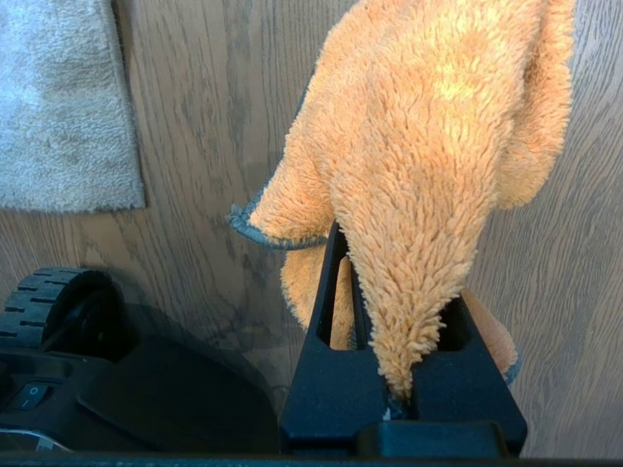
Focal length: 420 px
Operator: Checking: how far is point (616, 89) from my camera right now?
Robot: Estimated at 329mm.
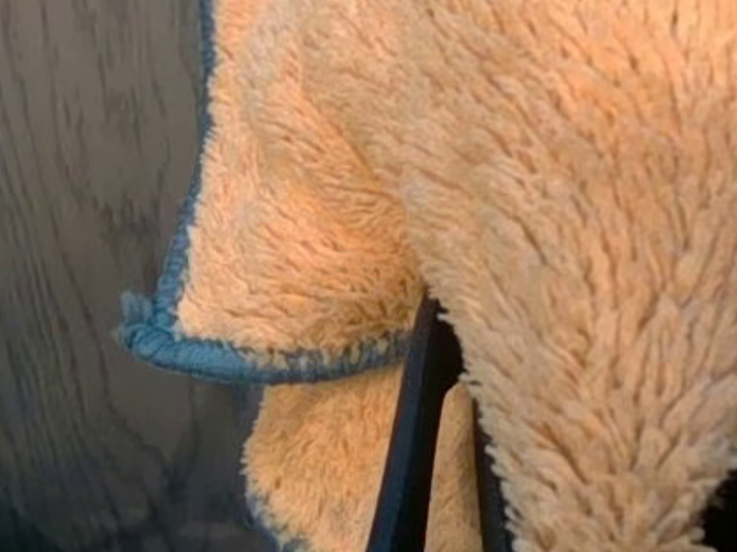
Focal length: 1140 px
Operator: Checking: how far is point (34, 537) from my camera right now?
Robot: Estimated at 541mm.
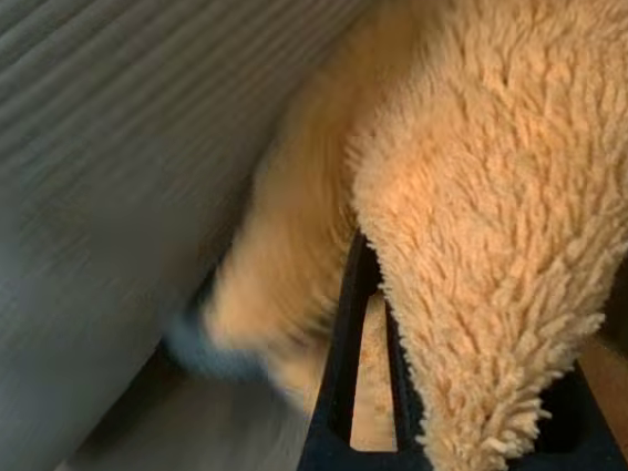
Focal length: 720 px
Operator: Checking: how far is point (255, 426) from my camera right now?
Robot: Estimated at 261mm.
